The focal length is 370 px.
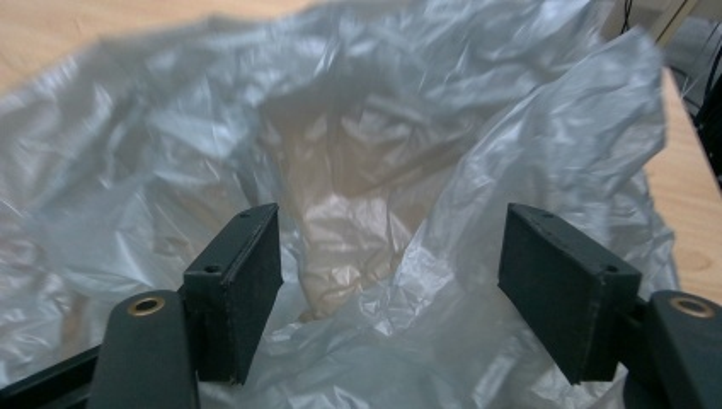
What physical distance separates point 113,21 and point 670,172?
442mm

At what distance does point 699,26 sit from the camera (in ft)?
4.169

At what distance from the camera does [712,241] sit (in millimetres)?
202

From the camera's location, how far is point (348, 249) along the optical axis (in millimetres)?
182

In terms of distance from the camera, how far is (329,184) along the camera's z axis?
19.7 centimetres

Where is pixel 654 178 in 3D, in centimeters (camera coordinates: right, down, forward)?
(18.8, -1.7, 23.5)

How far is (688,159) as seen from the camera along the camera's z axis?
24.6 centimetres

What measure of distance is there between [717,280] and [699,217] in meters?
0.044

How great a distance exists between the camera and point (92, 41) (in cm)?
29.2

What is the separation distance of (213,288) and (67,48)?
0.326 meters

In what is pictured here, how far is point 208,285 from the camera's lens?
6.4 centimetres

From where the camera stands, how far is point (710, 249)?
0.198 metres

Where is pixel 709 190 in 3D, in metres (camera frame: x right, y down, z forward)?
(0.216, -0.009, 0.227)

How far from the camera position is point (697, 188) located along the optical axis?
229 mm

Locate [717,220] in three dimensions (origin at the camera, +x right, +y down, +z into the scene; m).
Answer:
(0.206, 0.010, 0.212)
